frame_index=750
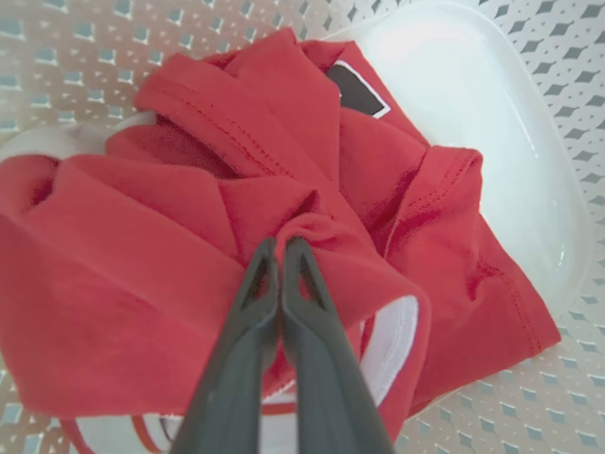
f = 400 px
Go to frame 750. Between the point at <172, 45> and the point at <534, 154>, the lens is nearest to the point at <172, 45>.
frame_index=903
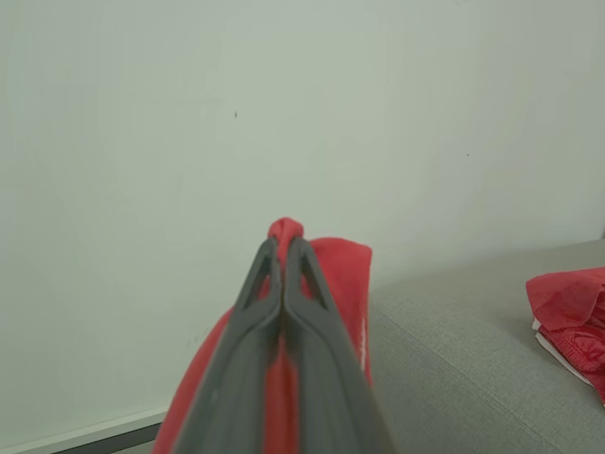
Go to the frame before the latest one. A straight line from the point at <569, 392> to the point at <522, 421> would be 2.3 cm long.
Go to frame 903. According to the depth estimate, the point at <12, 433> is 57.6 cm from the camera.
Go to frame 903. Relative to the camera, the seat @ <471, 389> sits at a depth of 51.4 cm.
